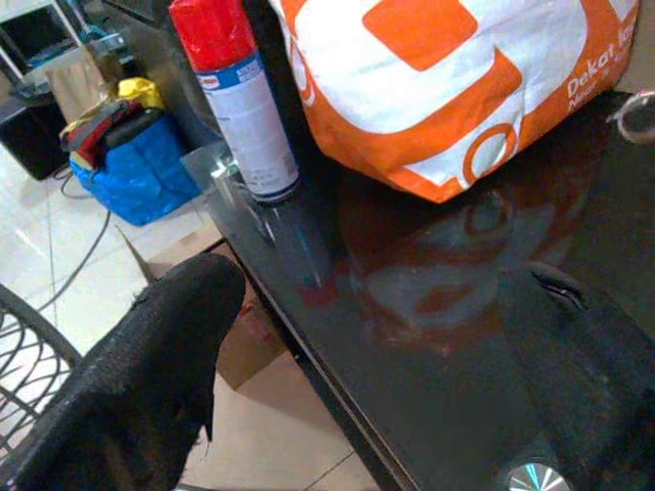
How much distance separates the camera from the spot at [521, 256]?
12.1 inches

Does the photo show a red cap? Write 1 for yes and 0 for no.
1

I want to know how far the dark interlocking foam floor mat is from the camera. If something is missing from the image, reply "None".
None

